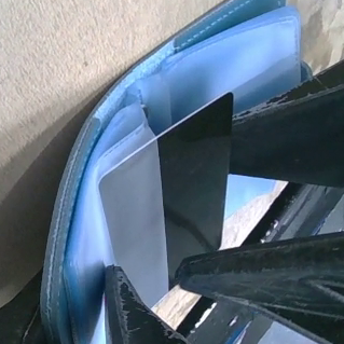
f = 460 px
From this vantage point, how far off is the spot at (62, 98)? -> 4.9 in
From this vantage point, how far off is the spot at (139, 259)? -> 6.2 in
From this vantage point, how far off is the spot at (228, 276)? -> 5.3 in
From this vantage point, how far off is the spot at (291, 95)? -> 6.3 in
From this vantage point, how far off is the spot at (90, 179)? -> 4.9 in
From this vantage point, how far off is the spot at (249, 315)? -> 12.5 in
